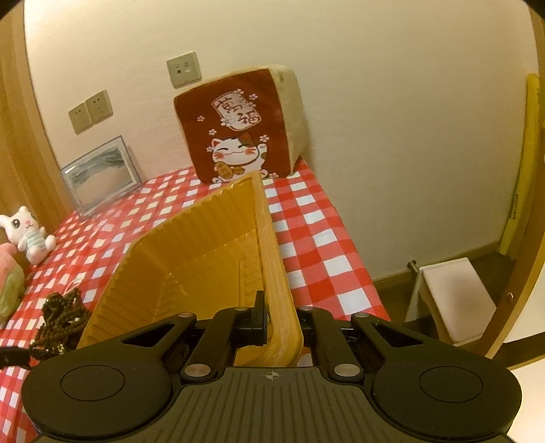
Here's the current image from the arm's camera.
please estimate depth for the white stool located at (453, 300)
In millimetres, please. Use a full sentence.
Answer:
In camera coordinates, the white stool located at (453, 300) has a depth of 618 millimetres.
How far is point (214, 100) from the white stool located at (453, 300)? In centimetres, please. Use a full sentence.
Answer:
In the real scene, point (214, 100) and the white stool located at (453, 300) are separated by 83.6 centimetres, point to point.
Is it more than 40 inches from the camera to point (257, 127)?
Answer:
no
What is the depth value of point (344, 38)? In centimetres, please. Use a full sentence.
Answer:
In camera coordinates, point (344, 38) has a depth of 53.5 centimetres.
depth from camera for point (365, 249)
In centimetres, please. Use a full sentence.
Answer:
Point (365, 249) lies at roughly 98.4 centimetres from the camera.
